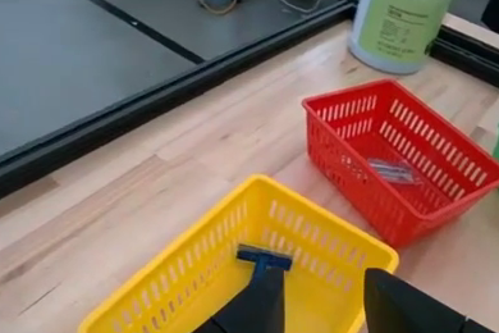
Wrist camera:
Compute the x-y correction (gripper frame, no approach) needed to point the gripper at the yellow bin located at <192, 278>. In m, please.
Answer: 0.072 meters to the left / 0.071 meters down
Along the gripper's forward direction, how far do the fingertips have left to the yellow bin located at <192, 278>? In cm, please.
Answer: 13.9 centimeters
